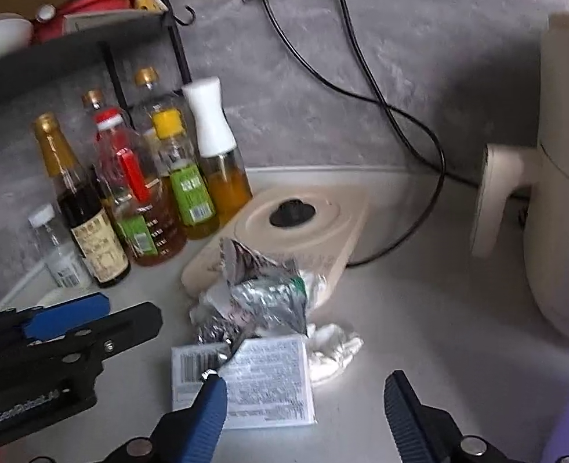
Judging by eye, the surface at column 73, row 123 is 0.484 meters from the camera.
Looking through the camera, the surface at column 501, row 154 is about 0.252 meters away.
The picture puts the surface at column 289, row 113 at a depth of 0.472 meters.
Comparing the surface at column 261, row 43 with the surface at column 377, row 23, the nearer to the camera is the surface at column 377, row 23.
Judging by eye, the surface at column 566, row 95 is 0.176 meters from the camera.
From the lens, the surface at column 187, row 72 is about 0.472 meters away.
